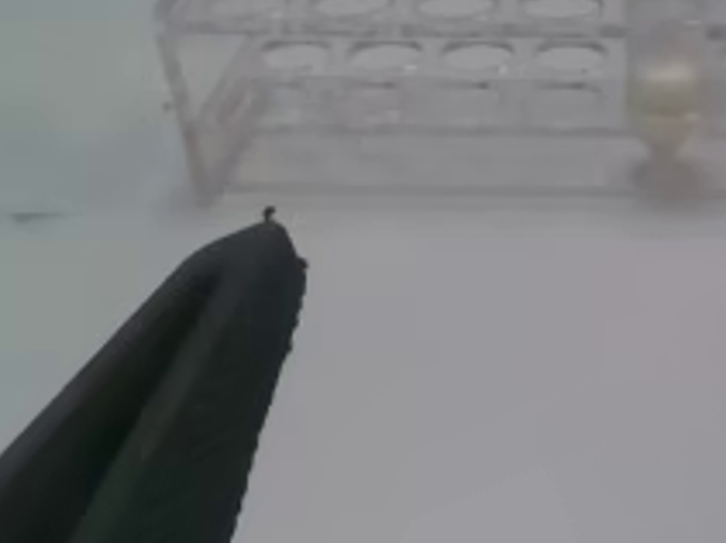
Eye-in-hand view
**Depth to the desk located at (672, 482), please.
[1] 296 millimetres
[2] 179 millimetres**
1

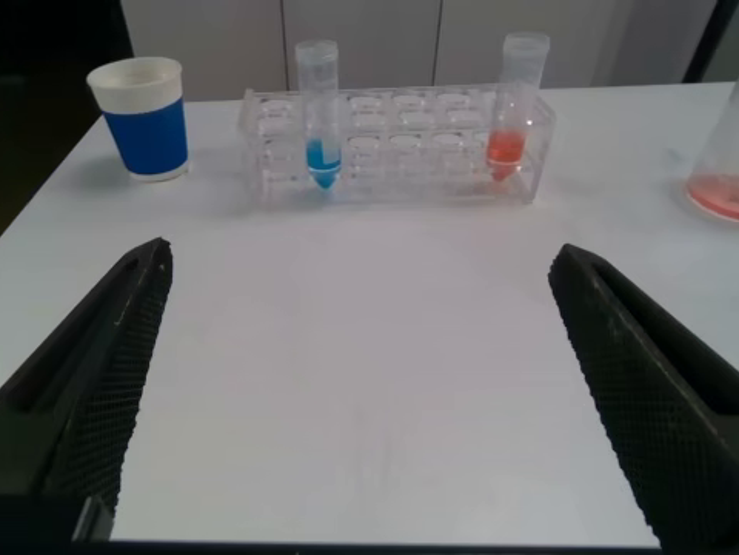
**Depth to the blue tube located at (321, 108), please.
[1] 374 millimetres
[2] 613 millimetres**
1

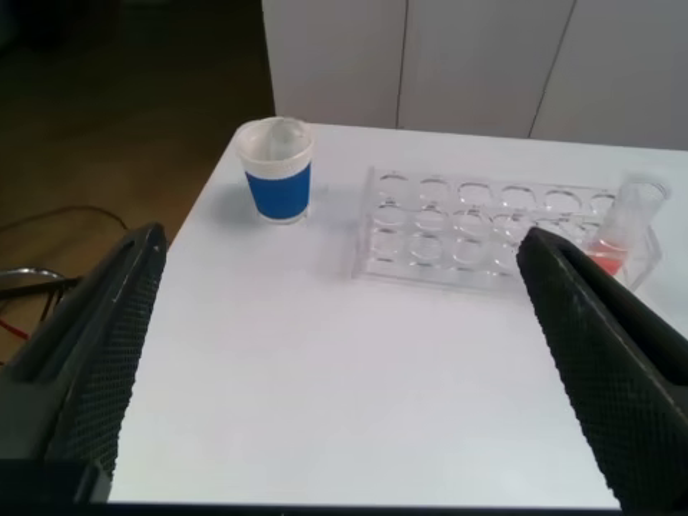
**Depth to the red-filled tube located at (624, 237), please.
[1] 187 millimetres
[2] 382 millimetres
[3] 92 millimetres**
2

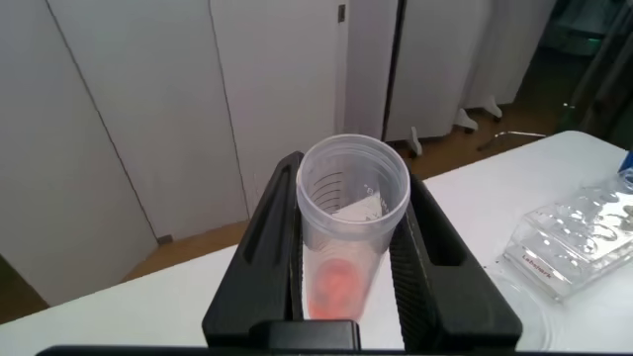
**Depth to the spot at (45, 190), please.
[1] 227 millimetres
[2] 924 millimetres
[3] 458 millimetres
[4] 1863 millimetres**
2

